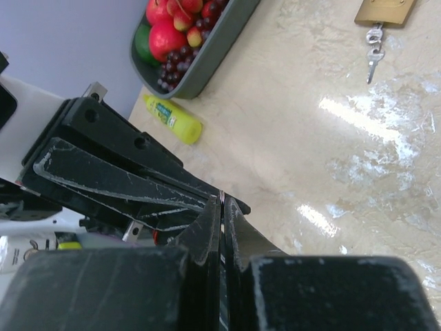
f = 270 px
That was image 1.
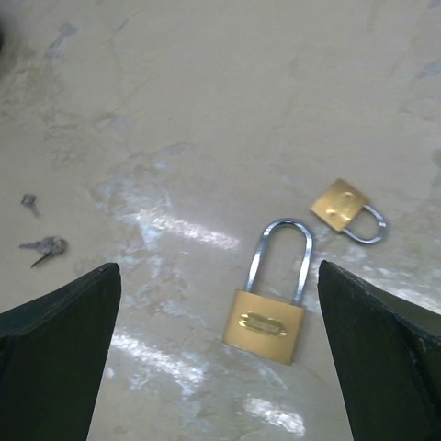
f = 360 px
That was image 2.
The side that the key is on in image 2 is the left.
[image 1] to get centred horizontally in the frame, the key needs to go left.
